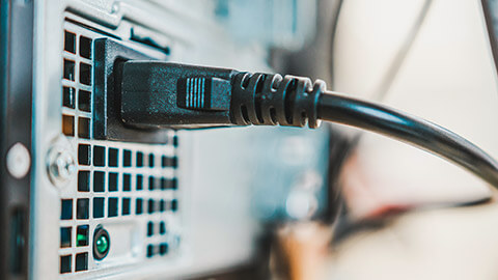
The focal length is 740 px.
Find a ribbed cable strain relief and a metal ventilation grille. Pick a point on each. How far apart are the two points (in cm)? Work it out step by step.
Ribbed cable strain relief: at (275, 100), depth: about 20.2 cm
Metal ventilation grille: at (111, 175), depth: about 21.8 cm
Gap in the image plane: about 5.2 cm
Depth gap = 21.8 - 20.2 = 1.6 cm
Total distance = sqrt(gap in the image plane^2 + depth gap^2) = sqrt(5.2^2 + 1.6^2) = 5.4 cm
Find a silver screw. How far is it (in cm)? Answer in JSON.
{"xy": [60, 166], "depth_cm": 19.6}
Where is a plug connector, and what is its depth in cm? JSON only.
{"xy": [213, 96], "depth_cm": 20.8}
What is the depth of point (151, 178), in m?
0.241
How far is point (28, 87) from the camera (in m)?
0.189
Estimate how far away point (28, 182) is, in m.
0.189
